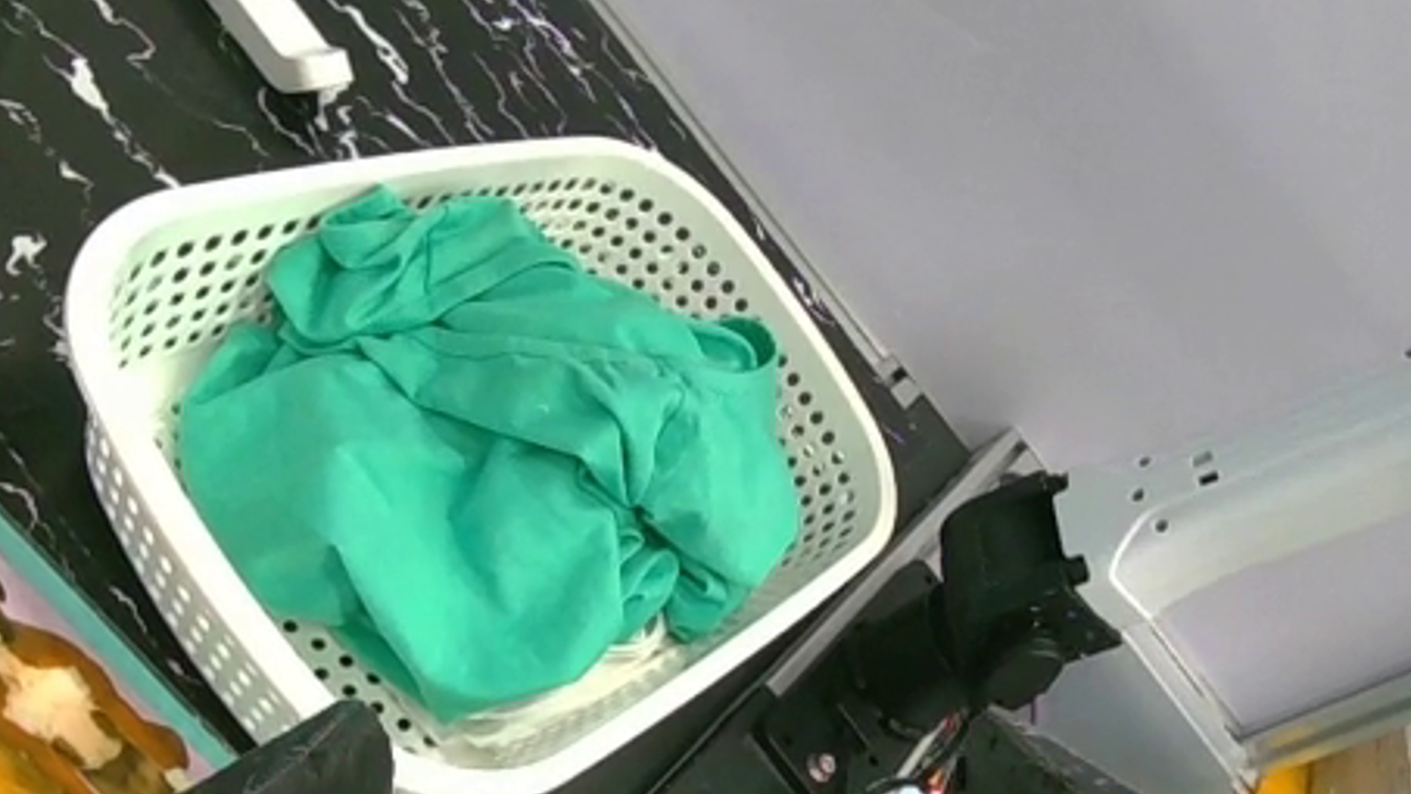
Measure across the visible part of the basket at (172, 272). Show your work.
Real size ~ 24.2 cm
Edges: (290, 172), (656, 721)
Size in pixels = sqrt((656 - 290)**2 + (721 - 172)**2) = 660 px
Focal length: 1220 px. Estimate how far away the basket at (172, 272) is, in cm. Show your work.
Depth = focal length * real size / size in pixels = 1220 * 24.2 / 660 = 44.7 cm
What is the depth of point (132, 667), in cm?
40.9
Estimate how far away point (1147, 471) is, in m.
0.52
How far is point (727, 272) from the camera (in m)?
0.61
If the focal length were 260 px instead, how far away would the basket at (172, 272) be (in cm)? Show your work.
Depth = focal length * real size / size in pixels = 260 * 24.2 / 660 = 9.5 cm
